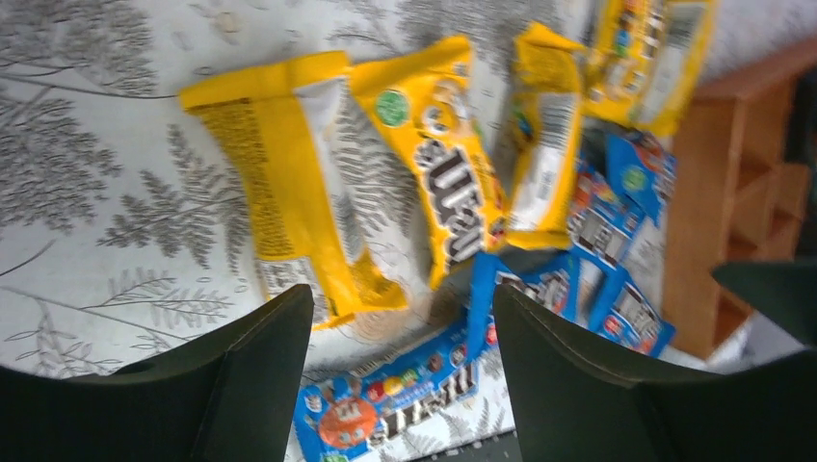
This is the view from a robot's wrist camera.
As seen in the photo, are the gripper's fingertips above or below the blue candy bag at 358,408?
In the photo, the gripper's fingertips are above the blue candy bag at 358,408.
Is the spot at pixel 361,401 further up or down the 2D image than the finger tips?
In the 2D image, the spot at pixel 361,401 appears further down.
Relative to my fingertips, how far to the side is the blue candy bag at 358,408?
Centering the tool tip on the blue candy bag at 358,408 calls for a sideways translation of 0.025 m left.
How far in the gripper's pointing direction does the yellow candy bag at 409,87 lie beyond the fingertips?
In the pointing direction, the distance still to close between the jaws and the yellow candy bag at 409,87 is 0.093 m.
